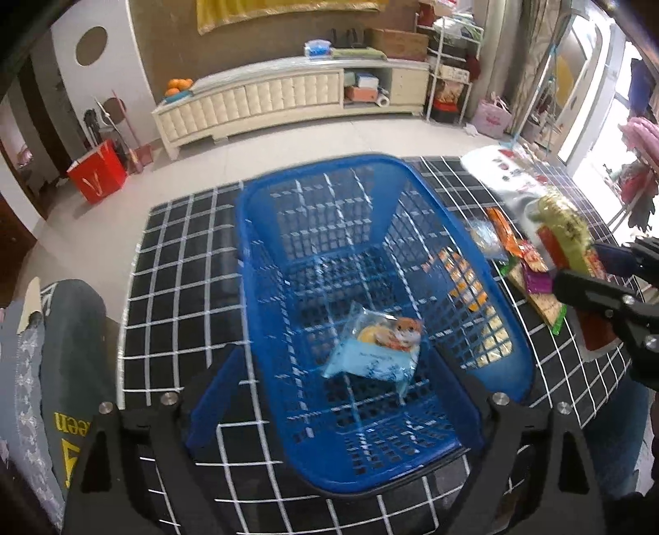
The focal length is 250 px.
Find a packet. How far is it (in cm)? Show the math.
Pixel: (378, 344)
Opposite edges: (366, 378), (385, 313)
Size in the image = √((385 − 366)² + (378 − 313)²) = 68 px
Actual size ≈ 6.5 cm
Depth = focal length × actual size ÷ size in the image = 250 × 6.5 ÷ 68 = 23.9 cm
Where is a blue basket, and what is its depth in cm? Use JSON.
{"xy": [335, 233], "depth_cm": 31.3}
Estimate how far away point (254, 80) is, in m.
1.032
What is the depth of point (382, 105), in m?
1.358
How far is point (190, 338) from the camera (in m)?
0.274
